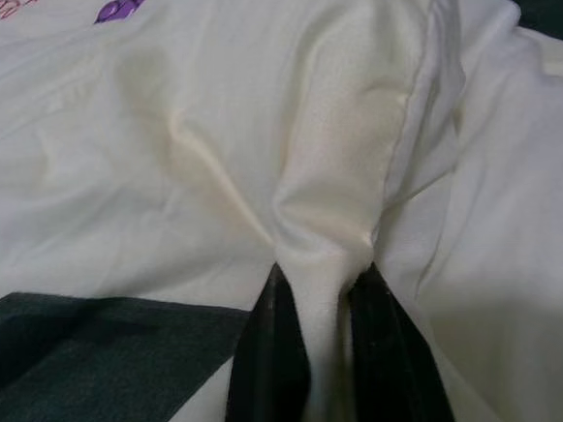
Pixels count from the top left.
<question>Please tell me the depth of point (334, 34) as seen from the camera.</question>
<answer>Roughly 9.9 cm.</answer>
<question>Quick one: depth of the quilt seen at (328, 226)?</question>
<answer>Roughly 7.9 cm.</answer>
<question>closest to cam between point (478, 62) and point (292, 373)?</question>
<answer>Point (292, 373).</answer>
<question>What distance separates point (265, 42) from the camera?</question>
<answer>Roughly 11.4 cm.</answer>
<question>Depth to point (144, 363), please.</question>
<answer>Roughly 11.4 cm.</answer>
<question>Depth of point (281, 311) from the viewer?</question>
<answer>Roughly 7.2 cm.</answer>
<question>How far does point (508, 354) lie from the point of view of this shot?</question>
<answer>Roughly 11.5 cm.</answer>
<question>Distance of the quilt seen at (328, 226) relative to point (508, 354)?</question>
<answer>Roughly 7.8 cm.</answer>
